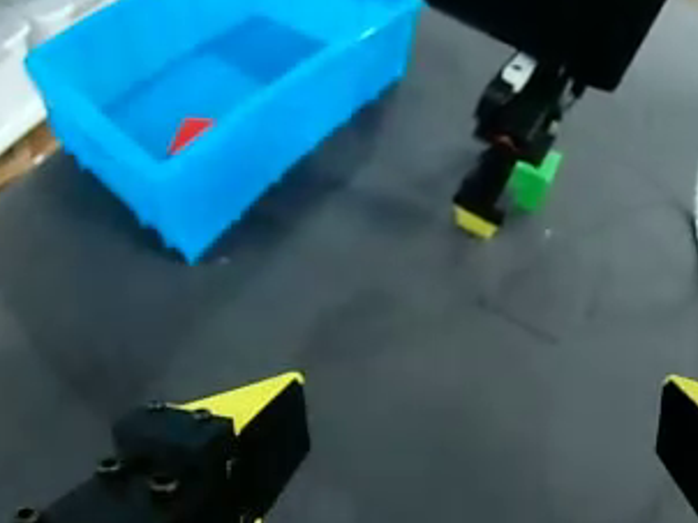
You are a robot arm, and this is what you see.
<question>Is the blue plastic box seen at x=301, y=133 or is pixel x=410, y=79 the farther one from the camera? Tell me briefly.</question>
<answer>That would be pixel x=410, y=79.</answer>
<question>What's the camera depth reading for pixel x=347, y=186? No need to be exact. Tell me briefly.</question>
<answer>Its depth is about 11 in.</answer>
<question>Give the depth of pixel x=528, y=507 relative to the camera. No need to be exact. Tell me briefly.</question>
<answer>Its depth is about 7 in.</answer>
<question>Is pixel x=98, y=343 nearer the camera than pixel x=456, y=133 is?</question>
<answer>Yes</answer>
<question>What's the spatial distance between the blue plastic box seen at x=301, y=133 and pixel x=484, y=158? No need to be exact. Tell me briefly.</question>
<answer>Around 4 in.</answer>
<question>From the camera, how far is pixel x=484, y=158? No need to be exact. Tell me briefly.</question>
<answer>The camera is 9 in from pixel x=484, y=158.</answer>
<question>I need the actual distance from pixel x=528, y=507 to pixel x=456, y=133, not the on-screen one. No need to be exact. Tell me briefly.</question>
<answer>Straight line: 10 in.</answer>
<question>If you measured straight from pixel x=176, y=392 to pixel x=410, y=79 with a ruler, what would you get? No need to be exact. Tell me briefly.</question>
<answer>Best guess: 11 in.</answer>
